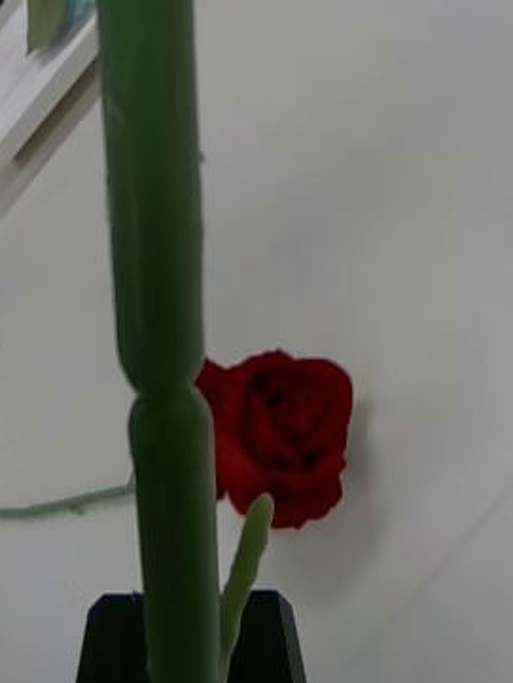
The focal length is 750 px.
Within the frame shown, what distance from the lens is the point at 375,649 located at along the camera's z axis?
0.34 metres

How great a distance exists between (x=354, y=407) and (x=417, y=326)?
0.05 m

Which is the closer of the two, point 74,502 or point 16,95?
point 74,502

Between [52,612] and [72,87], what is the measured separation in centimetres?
45.3

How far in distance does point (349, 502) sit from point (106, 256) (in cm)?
27.0

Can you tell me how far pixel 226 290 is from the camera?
46.2 cm

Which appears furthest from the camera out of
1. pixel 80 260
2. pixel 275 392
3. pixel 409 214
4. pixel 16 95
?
pixel 16 95

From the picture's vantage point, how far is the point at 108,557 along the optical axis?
1.454ft

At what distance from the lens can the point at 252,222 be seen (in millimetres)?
469

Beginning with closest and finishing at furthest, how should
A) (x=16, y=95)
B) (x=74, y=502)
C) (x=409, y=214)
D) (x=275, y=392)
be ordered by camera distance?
(x=275, y=392) → (x=409, y=214) → (x=74, y=502) → (x=16, y=95)

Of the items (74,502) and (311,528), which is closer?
(311,528)

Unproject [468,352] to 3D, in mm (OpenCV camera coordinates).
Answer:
(97, 4, 359)

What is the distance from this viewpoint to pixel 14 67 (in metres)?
0.73

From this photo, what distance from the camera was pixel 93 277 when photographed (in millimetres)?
545

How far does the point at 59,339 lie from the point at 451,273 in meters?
0.29

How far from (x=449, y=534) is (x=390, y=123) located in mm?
228

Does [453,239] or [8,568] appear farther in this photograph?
[8,568]

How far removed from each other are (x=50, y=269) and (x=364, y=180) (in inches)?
10.86

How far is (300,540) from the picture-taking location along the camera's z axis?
37.7cm

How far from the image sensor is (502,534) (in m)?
0.33

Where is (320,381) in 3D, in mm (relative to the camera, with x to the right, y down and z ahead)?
(30, 18, 363)

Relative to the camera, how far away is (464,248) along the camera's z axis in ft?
1.24

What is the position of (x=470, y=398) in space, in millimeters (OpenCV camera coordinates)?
(95, 24, 352)
